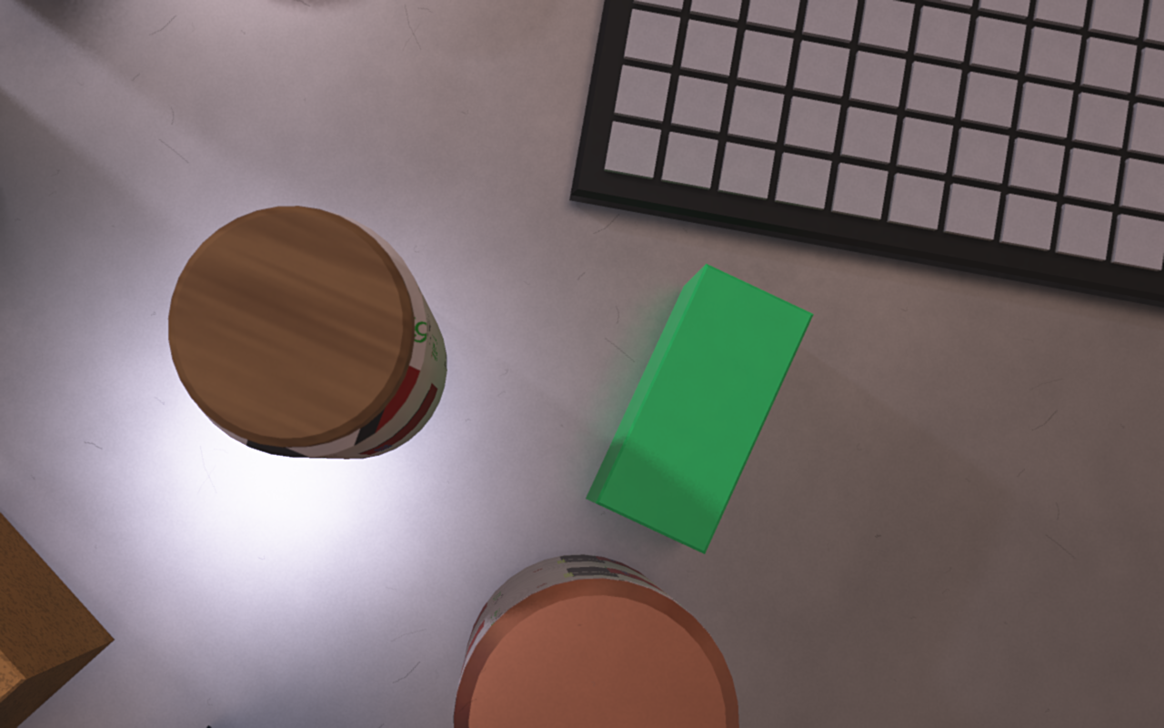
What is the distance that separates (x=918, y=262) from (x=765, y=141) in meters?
0.067

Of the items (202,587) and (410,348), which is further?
(202,587)

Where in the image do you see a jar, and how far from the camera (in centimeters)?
(306, 337), 34.4 centimeters

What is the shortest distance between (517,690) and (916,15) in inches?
10.38

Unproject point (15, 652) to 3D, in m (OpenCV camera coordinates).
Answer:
(-0.153, 0.078, 0.401)

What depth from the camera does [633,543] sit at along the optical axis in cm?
49.2

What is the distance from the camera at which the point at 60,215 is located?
1.607 ft

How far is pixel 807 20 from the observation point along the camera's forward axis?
0.489 meters

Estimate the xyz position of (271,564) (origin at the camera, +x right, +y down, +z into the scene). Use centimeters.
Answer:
(-10.2, 6.6, 48.6)

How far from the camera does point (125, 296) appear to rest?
1.605 feet

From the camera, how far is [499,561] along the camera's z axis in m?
0.489

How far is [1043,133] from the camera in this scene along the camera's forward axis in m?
0.491

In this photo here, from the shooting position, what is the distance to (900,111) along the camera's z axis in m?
0.492

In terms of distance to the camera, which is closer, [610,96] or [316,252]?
[316,252]

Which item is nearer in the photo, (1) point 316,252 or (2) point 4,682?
(1) point 316,252

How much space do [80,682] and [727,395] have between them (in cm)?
23.0

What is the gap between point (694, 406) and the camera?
1.433 ft

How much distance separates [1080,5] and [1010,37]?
0.026 meters
